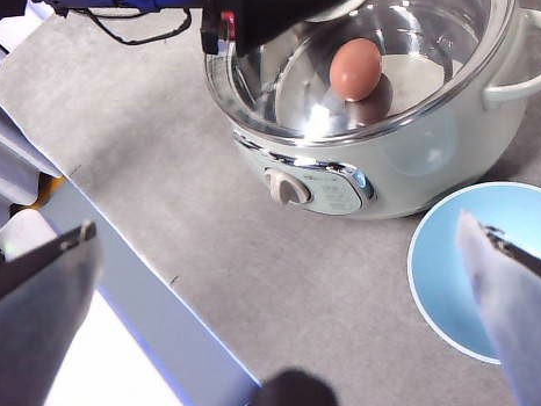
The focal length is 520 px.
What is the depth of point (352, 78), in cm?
42.1
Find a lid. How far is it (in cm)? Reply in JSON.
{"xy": [437, 12], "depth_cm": 43.6}
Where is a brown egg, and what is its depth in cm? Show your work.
Location: (358, 60)
Endpoints: (355, 38), (355, 100)
Size in the image = 100 - 38 = 62 px
Physical size ≈ 5.1 cm
Depth = focal length · physical size / size in the image = 520 · 5.1 / 62 = 42.8 cm
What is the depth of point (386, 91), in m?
0.463
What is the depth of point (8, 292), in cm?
9.0
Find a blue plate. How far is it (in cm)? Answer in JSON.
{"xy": [540, 223], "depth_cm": 36.2}
